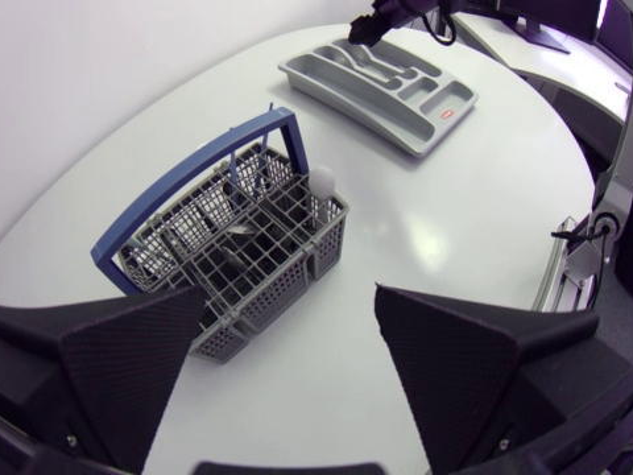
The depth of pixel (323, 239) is 0.30 m.
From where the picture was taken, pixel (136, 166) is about 0.50 m away.
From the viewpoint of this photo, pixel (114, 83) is 0.50 m away.
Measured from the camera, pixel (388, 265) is 0.40 m away.
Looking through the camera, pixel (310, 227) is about 0.30 m away.
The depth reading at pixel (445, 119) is 0.53 m.
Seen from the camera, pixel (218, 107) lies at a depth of 0.58 m.
